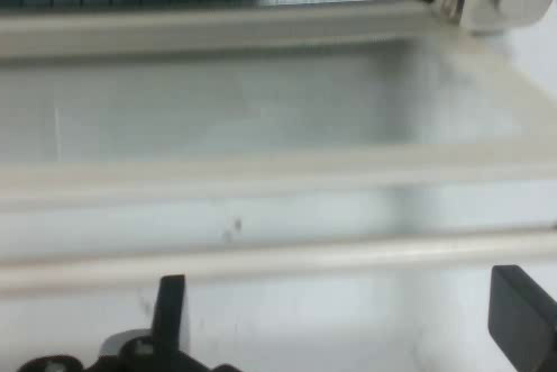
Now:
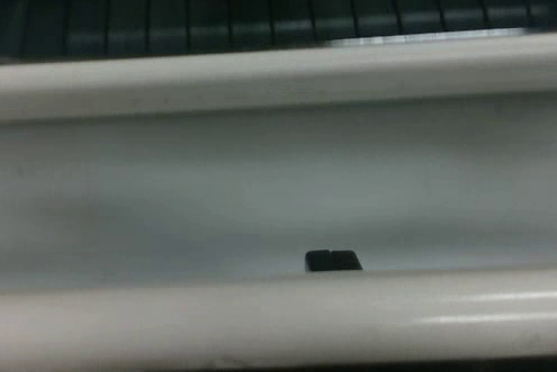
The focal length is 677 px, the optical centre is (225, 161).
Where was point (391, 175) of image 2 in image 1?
[250, 96]
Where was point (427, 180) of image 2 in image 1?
[273, 99]
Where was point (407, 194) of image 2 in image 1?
[260, 108]
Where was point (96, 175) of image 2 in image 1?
[44, 96]
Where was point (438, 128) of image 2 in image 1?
[283, 66]
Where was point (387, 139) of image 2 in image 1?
[249, 73]
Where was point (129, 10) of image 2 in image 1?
out of view
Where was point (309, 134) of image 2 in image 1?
[196, 69]
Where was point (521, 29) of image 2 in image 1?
out of view
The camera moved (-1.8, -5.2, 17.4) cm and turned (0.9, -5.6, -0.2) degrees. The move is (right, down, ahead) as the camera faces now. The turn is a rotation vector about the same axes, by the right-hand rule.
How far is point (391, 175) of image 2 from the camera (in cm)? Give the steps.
Match in image 1: (250, 96)
Lens distortion: small
Corrected for the turn = (250, 96) rotated by (-0.9, 5.6, 0.2) degrees = (317, 106)
Shift in x = 317 - 391 = -74 px
Pixels from centre = 317 - 225 = 92 px
Depth = (focal length × move right - pixels from centre × move ahead) / shift = (677 × (-1.8) - 92 × 17.4) / (-74) = (-1218.6 - 1600.8) / (-74) = -2819.4 / (-74) = 38.1 cm
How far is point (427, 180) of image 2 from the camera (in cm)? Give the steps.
Match in image 1: (273, 99)
Lens distortion: small
Corrected for the turn = (273, 99) rotated by (-0.9, 5.6, 0.2) degrees = (340, 109)
Shift in x = 340 - 427 = -87 px
Pixels from centre = 340 - 225 = 115 px
Depth = (focal length × move right - pixels from centre × move ahead) / shift = (677 × (-1.8) - 115 × 17.4) / (-87) = (-1218.6 - 2001) / (-87) = -3219.6 / (-87) = 37.0 cm
